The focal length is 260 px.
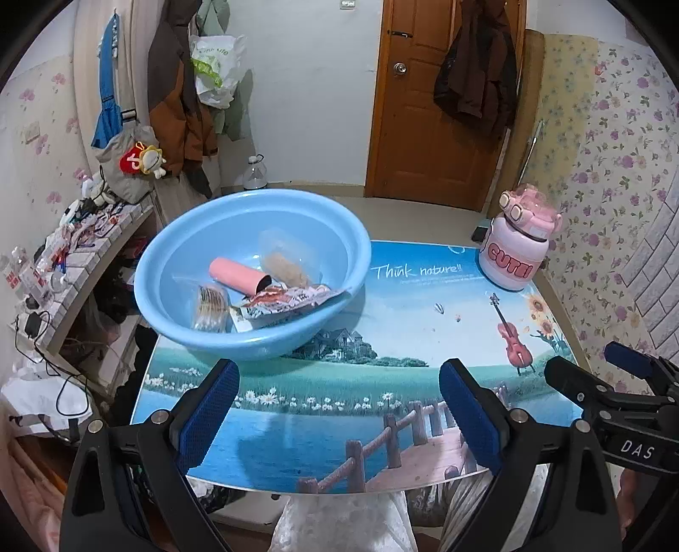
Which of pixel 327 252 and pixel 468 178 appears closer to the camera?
pixel 327 252

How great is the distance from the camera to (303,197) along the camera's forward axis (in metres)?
0.329

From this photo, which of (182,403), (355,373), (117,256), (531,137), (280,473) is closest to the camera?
(182,403)

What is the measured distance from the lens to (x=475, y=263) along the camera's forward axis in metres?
0.403

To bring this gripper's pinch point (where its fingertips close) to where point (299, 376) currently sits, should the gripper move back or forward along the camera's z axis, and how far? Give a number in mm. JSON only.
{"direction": "forward", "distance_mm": 120}

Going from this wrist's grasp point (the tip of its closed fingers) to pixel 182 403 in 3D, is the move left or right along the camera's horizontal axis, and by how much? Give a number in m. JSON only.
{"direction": "left", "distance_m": 0.053}

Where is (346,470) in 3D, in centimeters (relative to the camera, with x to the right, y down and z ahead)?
(0.6, 15.8, 18.6)

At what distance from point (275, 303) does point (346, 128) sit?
58.27 inches

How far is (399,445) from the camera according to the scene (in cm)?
20.3

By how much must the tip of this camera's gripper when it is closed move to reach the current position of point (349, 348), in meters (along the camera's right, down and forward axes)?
(0.012, 0.031, 0.148)

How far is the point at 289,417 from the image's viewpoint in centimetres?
21.9

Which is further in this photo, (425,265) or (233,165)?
(233,165)

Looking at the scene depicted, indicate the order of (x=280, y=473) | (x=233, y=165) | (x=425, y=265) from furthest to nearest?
(x=233, y=165) > (x=425, y=265) > (x=280, y=473)

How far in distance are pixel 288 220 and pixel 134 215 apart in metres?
0.862

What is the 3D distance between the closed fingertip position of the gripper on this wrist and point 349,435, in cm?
12.7

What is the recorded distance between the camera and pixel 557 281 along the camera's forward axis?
3.350ft

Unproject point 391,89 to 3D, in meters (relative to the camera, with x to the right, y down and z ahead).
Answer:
(0.294, -1.119, 1.143)

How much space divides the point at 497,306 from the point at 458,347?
0.375 feet

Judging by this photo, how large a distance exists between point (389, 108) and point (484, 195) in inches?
36.74

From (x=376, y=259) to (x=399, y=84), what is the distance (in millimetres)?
1352

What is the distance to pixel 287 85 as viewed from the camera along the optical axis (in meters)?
1.131

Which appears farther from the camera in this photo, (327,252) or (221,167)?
(221,167)

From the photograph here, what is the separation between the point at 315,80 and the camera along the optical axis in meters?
1.121

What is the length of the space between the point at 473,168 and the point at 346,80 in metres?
0.997

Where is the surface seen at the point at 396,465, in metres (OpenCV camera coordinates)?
(0.051, 0.158, 0.189)

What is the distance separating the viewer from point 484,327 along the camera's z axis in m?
0.306

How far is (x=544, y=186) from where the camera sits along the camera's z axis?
41.83 inches
